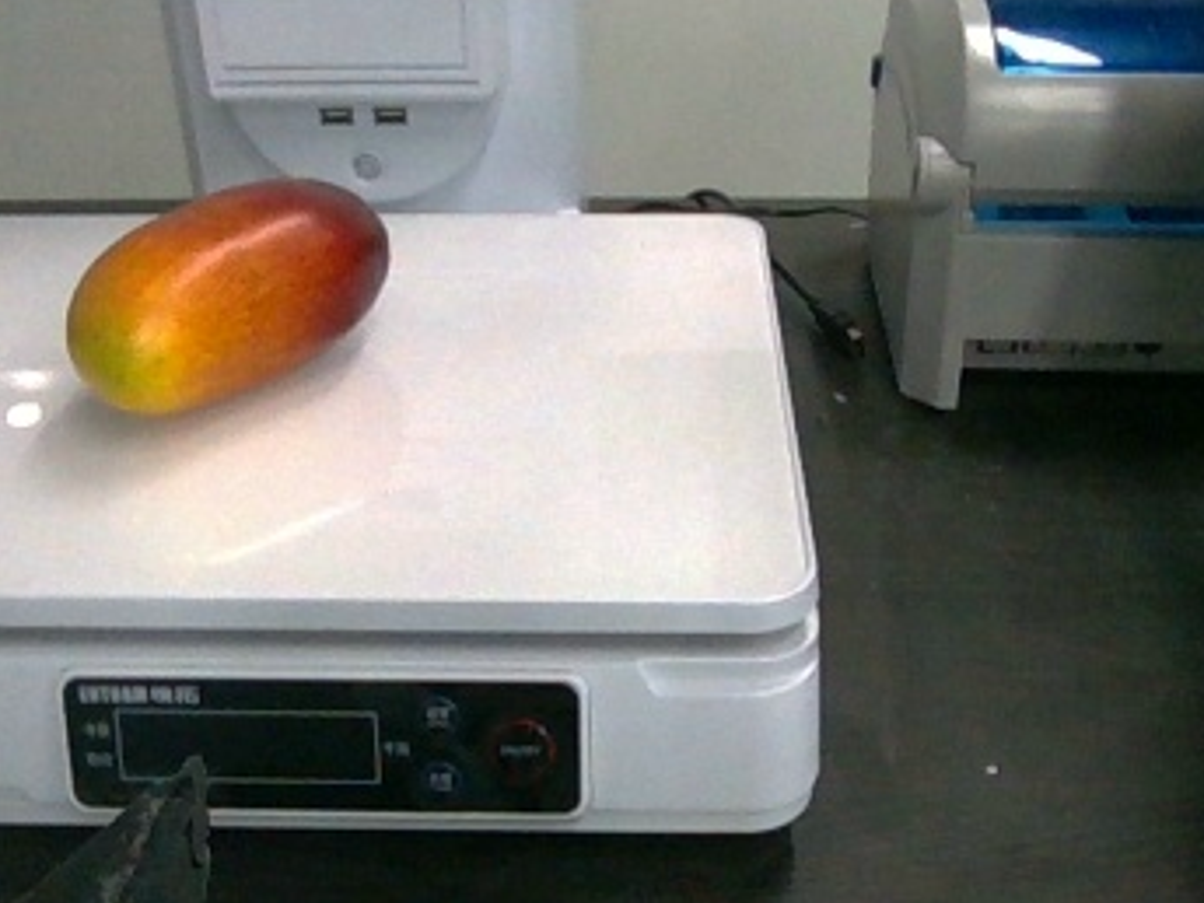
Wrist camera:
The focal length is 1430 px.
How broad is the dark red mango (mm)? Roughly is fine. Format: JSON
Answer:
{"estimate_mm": 58}
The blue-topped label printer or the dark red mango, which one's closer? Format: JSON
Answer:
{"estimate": "dark red mango"}
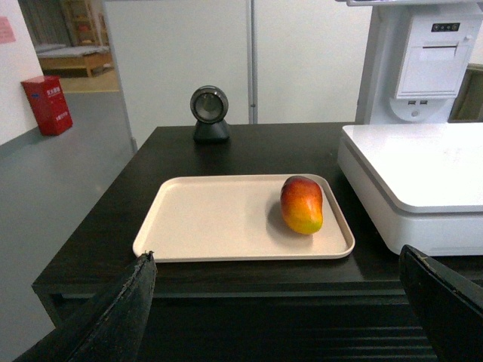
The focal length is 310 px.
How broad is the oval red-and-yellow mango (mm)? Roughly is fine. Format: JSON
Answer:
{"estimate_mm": 58}
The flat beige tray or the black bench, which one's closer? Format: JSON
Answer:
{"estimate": "flat beige tray"}
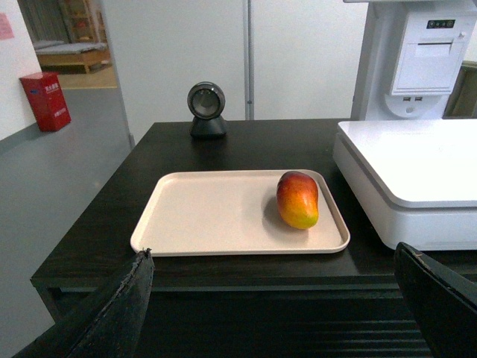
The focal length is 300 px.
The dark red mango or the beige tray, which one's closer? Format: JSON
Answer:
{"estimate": "dark red mango"}
